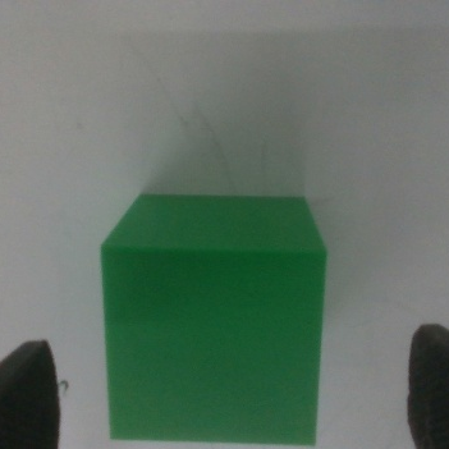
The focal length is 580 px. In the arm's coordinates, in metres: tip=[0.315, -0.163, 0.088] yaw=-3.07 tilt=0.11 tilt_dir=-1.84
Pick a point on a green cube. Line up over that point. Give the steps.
Green cube: pixel (214, 317)
Spot straight below the gripper: (236, 362)
Gap right in the image: about -0.004 m
Gap up in the image: about 0.010 m
Image right, in the arm's axes = (cos(yaw), sin(yaw)) = (cos(-3.07), sin(-3.07)) = (-0.997, -0.072)
Image up, in the arm's axes = (-sin(yaw), cos(yaw)) = (0.072, -0.997)
Move = gap right * image right + gap up * image up = -0.004 * (-0.997, -0.072) + 0.010 * (0.072, -0.997) = (0.005, -0.010) m
New position = tip + move = (0.315, -0.163) + (0.005, -0.010) = (0.320, -0.173) m
Distance to move = sqrt(0.005^2 + (-0.010)^2) = 0.011 m
Lined up already (within 0.02 m)? 0.011 < 0.02, so yes
